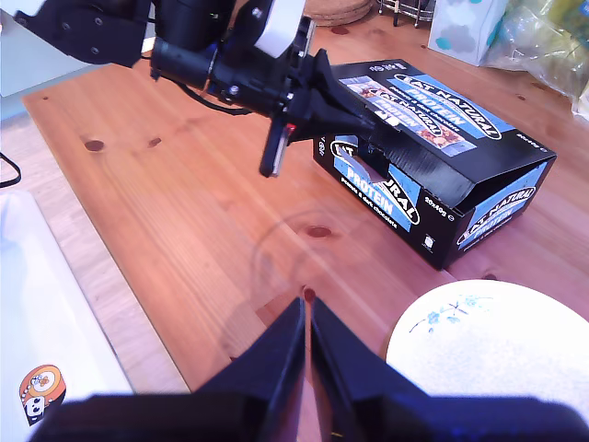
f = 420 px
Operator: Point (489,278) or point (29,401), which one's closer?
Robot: Point (29,401) is closer to the camera.
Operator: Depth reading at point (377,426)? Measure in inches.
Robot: About 2.3 inches from the camera.
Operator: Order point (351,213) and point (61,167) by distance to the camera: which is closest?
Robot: It's point (351,213).
